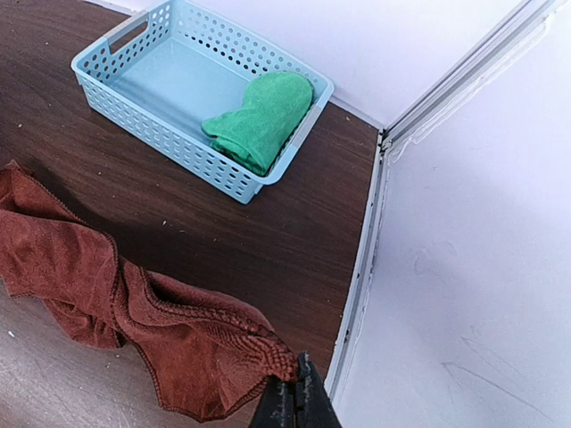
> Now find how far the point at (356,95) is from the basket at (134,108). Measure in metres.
0.389 metres.
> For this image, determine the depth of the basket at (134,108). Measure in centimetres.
28.6 centimetres.
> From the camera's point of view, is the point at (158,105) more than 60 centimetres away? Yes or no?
No.
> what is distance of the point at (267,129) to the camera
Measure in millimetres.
349 millimetres.
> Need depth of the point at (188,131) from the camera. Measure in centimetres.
38.0 centimetres.
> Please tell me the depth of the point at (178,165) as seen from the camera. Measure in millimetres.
363 millimetres.
